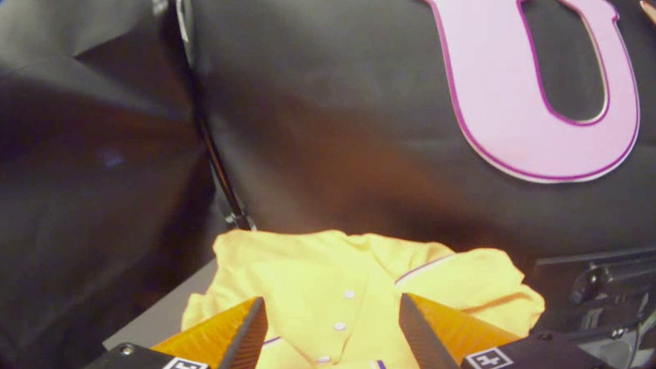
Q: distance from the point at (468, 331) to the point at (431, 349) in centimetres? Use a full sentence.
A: The point at (468, 331) and the point at (431, 349) are 2.0 centimeters apart.
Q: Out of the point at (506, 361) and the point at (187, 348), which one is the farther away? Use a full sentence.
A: When the point at (506, 361) and the point at (187, 348) are compared by camera distance, the farther is the point at (187, 348).
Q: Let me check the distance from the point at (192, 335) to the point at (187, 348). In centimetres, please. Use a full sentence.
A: The point at (192, 335) and the point at (187, 348) sit about 1.2 centimeters from each other.
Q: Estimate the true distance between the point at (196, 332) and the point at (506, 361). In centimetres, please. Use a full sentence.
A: The 3D distance between the point at (196, 332) and the point at (506, 361) comes to 12.0 centimeters.
